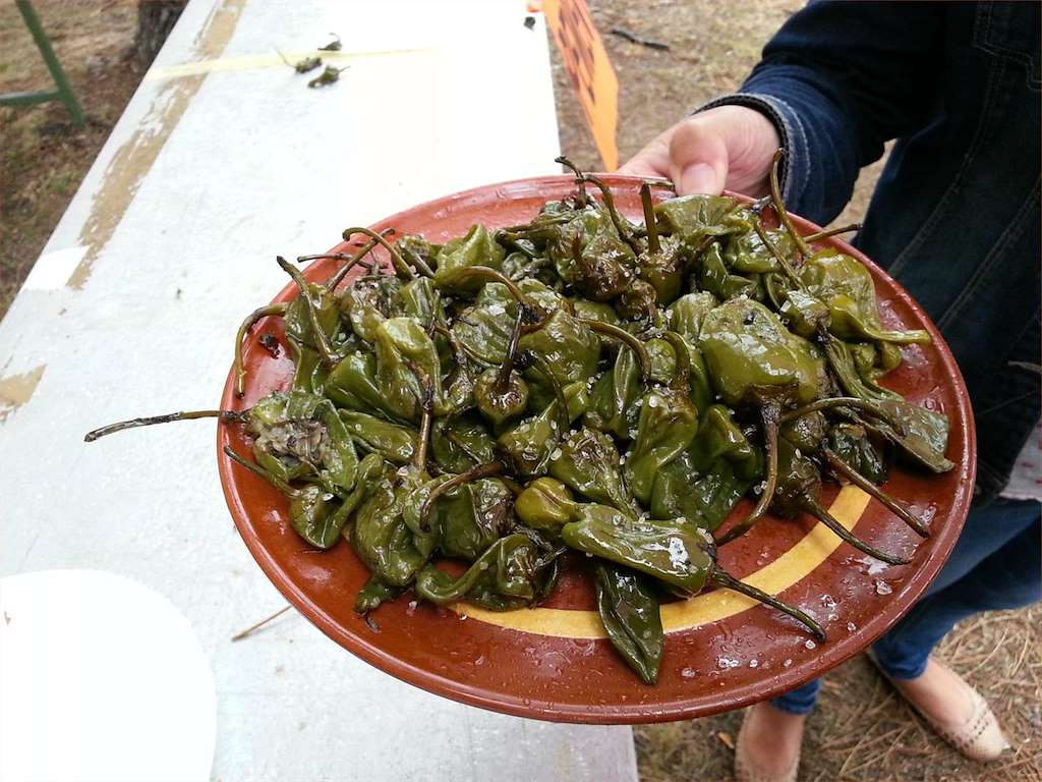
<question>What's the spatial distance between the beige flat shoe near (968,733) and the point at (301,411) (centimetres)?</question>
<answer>87.2</answer>
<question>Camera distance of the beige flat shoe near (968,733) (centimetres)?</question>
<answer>115.2</answer>
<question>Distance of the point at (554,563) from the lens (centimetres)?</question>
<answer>60.9</answer>
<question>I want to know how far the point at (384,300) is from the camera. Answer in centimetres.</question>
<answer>71.1</answer>
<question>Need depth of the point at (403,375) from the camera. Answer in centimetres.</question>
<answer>64.7</answer>
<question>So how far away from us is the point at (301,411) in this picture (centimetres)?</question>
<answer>65.6</answer>
